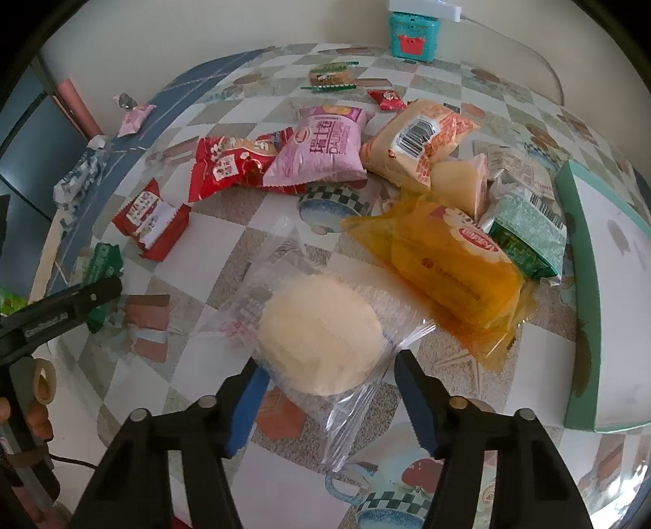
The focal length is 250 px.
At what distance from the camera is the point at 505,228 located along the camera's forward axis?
120mm

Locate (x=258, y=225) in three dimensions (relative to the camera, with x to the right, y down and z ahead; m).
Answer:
(-0.050, -0.043, 0.167)

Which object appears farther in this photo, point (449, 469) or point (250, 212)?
point (250, 212)

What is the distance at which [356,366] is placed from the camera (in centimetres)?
10.0

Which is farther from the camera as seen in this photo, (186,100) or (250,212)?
(186,100)

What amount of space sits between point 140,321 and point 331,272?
6.03 inches

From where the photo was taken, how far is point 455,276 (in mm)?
102

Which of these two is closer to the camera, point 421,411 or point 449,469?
point 449,469

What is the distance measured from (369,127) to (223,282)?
18.2 cm

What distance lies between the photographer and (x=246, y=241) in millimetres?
164

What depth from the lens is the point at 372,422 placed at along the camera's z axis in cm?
11.7

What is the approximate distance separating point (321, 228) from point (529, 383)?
170 mm

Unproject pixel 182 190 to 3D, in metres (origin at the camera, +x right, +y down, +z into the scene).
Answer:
(-0.139, -0.091, 0.195)

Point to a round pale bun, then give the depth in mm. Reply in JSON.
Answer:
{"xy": [321, 333], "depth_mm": 100}

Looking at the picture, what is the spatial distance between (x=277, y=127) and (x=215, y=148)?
84 millimetres

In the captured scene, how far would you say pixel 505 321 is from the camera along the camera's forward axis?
0.320 feet

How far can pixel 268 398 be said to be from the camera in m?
0.126

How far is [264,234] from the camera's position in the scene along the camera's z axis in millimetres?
164

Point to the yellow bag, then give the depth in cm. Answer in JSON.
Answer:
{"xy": [447, 268], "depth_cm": 10.2}
